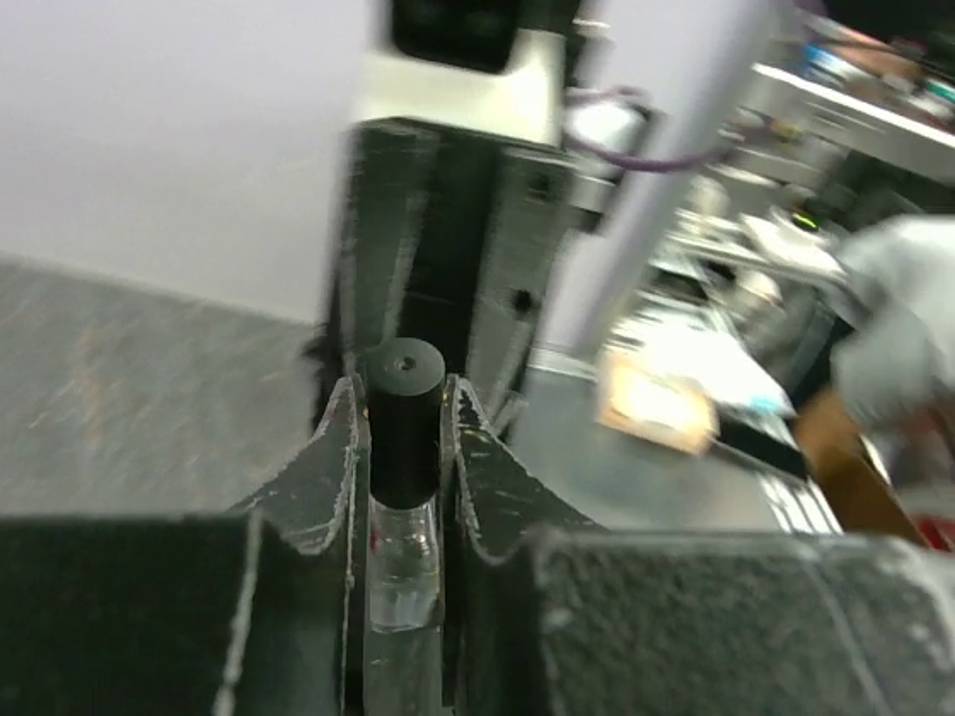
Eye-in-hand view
> Am I, at my fingertips, closer than 5.7 centimeters to the black cap? Format: JSON
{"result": true}
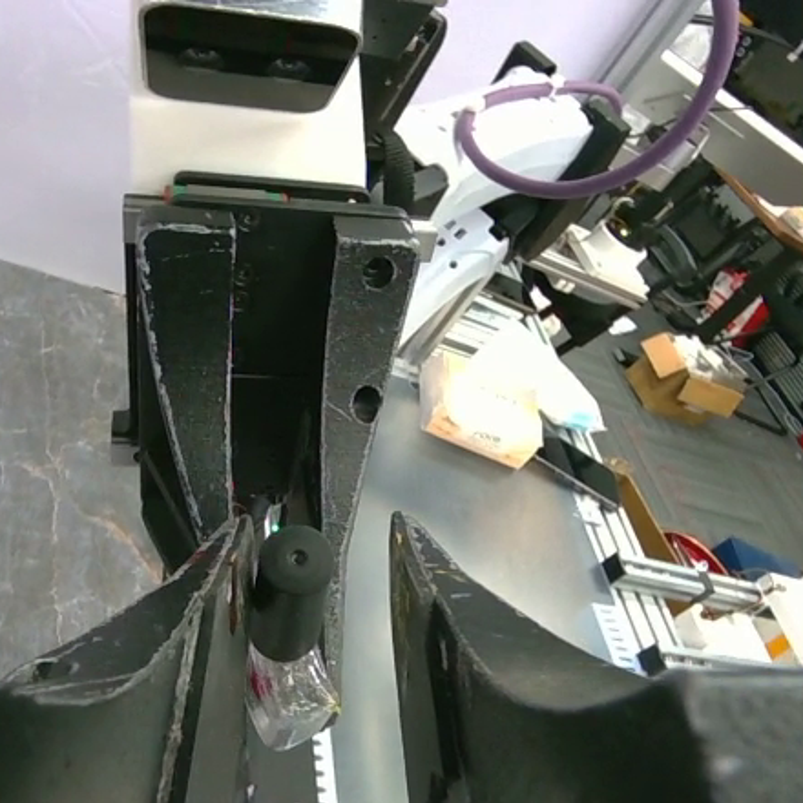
> Am I, at my fingertips, closer than 10 centimeters to the small bottle @ x=292, y=701? Format: JSON
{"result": true}
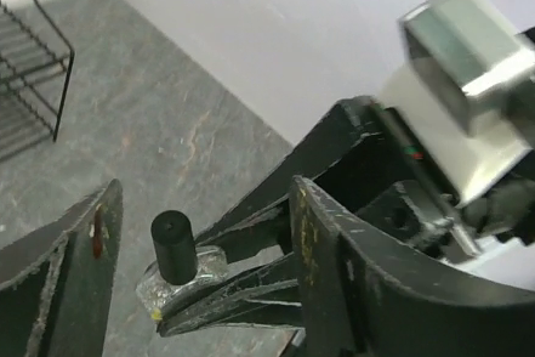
> Am I, at my fingertips, closer than 6 centimeters to the black cap? Format: JSON
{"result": true}
